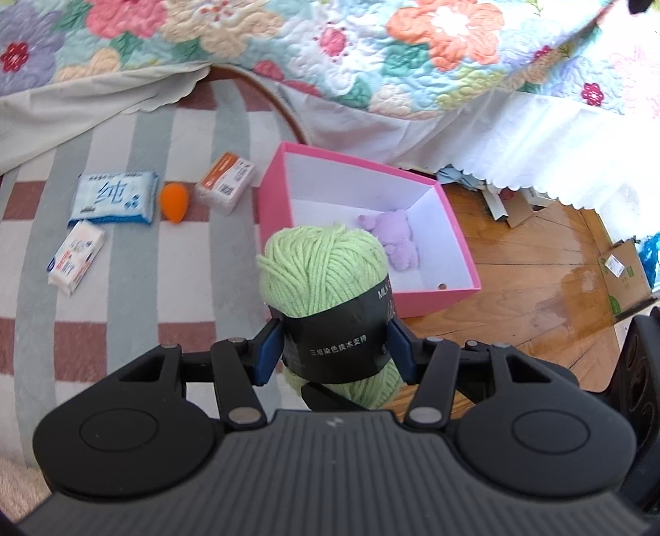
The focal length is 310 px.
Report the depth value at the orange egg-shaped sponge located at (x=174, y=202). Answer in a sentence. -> The orange egg-shaped sponge located at (x=174, y=202) has a depth from the camera of 0.351 m.
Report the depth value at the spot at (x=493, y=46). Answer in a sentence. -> The spot at (x=493, y=46) has a depth from the camera of 0.321 m.
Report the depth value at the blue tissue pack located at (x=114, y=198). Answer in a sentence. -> The blue tissue pack located at (x=114, y=198) has a depth from the camera of 0.317 m.
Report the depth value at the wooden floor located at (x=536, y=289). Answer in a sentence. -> The wooden floor located at (x=536, y=289) has a depth from the camera of 0.742 m.
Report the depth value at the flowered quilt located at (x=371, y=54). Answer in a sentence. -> The flowered quilt located at (x=371, y=54) has a depth from the camera of 0.358 m.
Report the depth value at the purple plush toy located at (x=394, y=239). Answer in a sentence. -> The purple plush toy located at (x=394, y=239) has a depth from the camera of 0.494 m.
